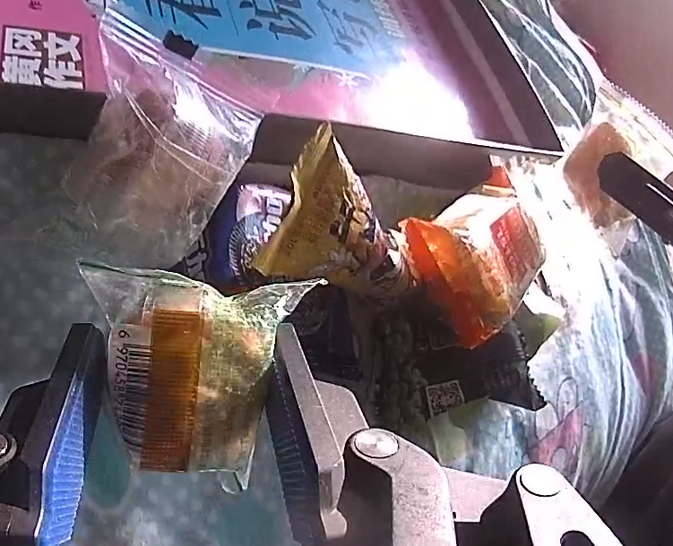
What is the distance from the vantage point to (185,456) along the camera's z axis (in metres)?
0.107

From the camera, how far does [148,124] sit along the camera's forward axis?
4.77 inches

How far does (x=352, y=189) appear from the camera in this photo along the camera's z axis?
5.79 inches

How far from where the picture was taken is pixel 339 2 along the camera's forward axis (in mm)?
287

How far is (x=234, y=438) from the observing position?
4.34 inches

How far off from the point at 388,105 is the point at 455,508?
22.2 cm

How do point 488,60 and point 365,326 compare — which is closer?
point 365,326

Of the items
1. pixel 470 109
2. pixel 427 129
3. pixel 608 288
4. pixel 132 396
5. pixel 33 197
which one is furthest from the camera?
pixel 608 288

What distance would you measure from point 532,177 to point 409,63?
0.110 meters

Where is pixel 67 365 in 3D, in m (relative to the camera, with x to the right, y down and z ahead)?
(-0.048, 0.018, 0.093)

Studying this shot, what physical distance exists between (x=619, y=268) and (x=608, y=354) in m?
0.095

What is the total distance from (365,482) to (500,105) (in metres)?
0.291

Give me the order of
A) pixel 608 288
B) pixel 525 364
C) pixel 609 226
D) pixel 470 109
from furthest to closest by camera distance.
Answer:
pixel 608 288
pixel 470 109
pixel 609 226
pixel 525 364

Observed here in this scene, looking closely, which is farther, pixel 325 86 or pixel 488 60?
pixel 488 60

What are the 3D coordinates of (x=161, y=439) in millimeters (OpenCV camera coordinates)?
(-33, 35, 105)

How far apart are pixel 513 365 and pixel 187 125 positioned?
0.147 metres

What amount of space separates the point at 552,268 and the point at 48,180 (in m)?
0.263

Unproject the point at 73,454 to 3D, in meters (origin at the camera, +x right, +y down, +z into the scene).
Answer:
(-0.041, 0.031, 0.081)

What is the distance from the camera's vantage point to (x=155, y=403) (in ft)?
0.335

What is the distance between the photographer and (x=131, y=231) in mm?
129

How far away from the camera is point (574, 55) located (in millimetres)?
460

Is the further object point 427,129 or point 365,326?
point 427,129

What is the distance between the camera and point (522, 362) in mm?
207
